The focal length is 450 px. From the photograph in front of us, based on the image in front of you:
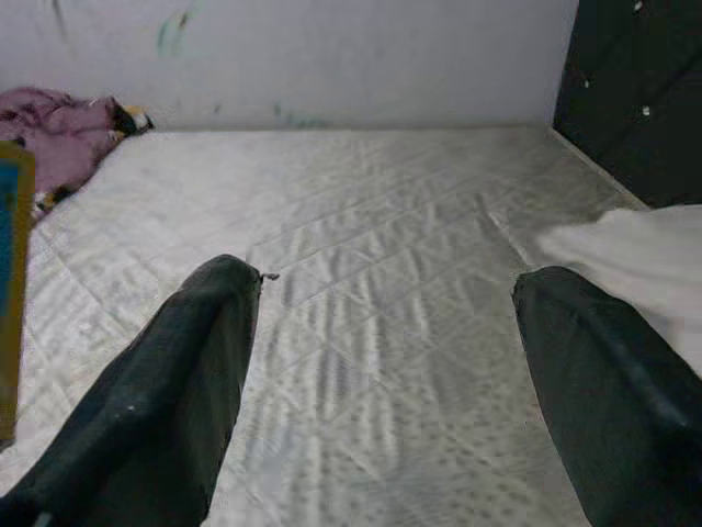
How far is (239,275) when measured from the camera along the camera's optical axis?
0.090 meters

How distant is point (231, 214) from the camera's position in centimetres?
92.1

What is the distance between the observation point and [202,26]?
1.245 m

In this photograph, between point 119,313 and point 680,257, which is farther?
point 119,313

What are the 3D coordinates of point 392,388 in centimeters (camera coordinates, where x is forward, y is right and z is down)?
(54.4, 4.9, 15.9)

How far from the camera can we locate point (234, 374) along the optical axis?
0.274 feet

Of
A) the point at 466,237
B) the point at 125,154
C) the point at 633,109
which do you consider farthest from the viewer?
the point at 125,154

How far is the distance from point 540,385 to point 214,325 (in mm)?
66

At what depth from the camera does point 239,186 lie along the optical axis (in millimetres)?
1039

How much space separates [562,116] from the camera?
1.269 meters

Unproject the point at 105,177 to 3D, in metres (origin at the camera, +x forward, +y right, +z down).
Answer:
(1.103, -0.611, -0.200)

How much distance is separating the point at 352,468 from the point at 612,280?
38.1 centimetres

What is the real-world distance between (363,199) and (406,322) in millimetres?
397

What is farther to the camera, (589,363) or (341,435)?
(341,435)

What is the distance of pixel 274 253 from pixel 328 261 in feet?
0.334

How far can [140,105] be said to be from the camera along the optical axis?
1364 mm

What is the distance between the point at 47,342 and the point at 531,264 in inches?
29.81

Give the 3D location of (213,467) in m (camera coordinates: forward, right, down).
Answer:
(0.074, -0.023, 0.035)

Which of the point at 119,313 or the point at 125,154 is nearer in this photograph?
the point at 119,313

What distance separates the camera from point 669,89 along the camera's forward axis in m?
0.852

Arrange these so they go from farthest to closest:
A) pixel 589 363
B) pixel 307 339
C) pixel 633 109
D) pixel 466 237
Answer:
pixel 633 109 → pixel 466 237 → pixel 307 339 → pixel 589 363

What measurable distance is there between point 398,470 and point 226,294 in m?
0.439

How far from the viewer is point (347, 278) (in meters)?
0.730
